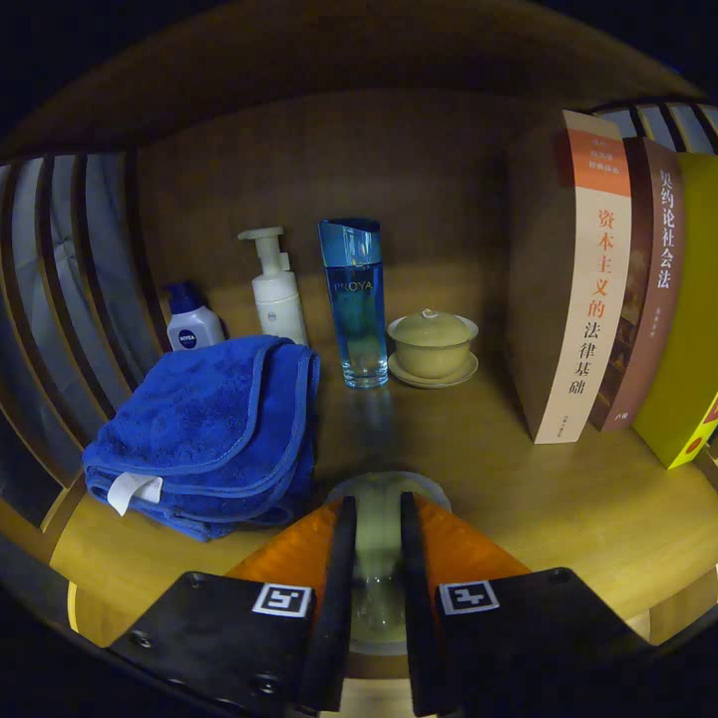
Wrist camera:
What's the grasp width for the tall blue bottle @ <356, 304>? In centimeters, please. Around 4.3 cm across.
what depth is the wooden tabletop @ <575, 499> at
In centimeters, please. That's 18.2 cm.
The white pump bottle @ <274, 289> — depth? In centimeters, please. Somewhere near 29.7 cm.
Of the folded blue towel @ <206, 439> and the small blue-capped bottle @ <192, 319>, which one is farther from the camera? The small blue-capped bottle is further away.
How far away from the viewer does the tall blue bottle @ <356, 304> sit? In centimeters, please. Somewhere near 26.1 cm.
